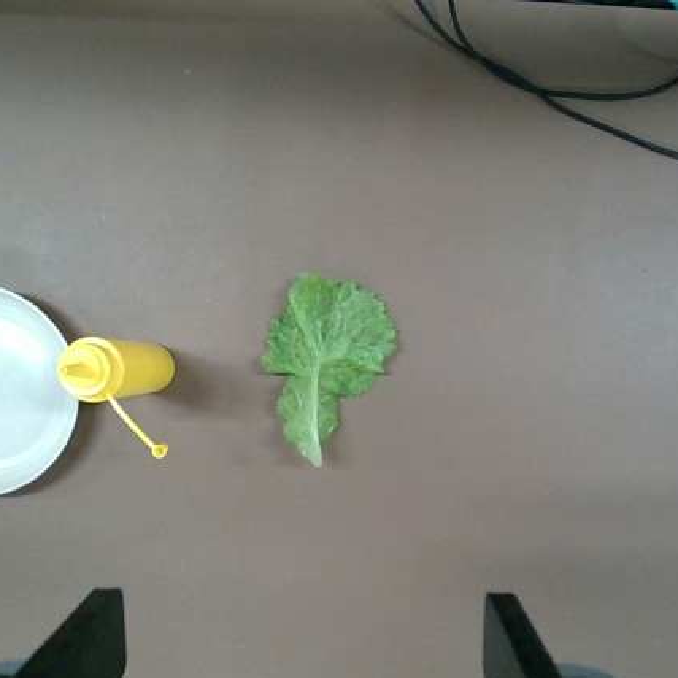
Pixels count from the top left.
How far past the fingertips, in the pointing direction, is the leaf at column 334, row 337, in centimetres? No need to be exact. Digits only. 41
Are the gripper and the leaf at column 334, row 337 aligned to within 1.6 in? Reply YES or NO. NO.
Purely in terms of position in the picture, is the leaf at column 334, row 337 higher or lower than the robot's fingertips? Higher.
